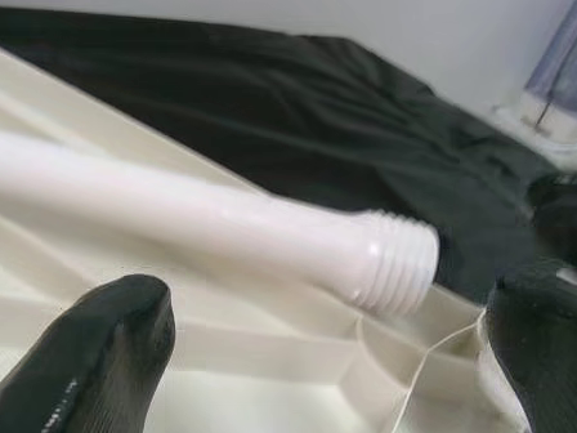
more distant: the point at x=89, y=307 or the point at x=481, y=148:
The point at x=481, y=148
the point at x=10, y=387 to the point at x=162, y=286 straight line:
3.6 cm
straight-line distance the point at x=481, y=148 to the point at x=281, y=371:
46.1 cm
